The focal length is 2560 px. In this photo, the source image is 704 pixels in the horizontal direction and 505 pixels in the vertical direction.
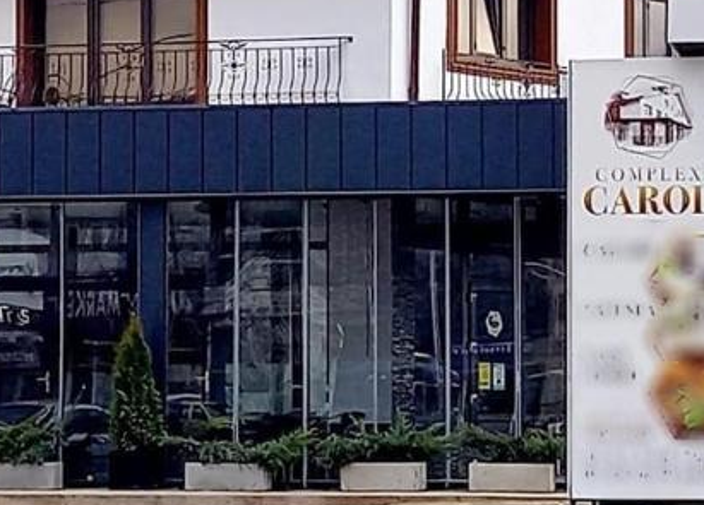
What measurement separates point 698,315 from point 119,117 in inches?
392

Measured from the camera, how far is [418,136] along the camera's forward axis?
28.5 meters

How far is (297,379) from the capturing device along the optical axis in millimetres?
29515

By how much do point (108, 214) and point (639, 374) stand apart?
992cm

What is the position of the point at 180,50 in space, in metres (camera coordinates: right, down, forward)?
(-2.05, -2.42, 30.79)

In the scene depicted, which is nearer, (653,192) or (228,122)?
(653,192)

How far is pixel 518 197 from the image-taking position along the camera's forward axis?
29.0m

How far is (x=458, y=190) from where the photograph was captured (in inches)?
1120

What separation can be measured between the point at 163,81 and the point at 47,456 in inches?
185

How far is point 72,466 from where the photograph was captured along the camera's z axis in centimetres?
3002

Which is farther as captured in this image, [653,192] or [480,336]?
[480,336]

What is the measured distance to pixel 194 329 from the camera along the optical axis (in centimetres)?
2974

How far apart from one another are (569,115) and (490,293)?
740cm

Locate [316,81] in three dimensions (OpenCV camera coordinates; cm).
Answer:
(-42, -197, 2952)

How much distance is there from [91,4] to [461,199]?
5.79m

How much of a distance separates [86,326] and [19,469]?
1.83 meters

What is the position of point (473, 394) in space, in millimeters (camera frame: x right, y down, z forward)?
(1388, 1622, 29275)

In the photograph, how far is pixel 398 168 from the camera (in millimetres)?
28549

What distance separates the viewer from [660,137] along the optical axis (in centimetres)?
2172

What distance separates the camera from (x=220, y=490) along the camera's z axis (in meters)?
28.8

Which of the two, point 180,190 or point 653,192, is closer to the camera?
point 653,192
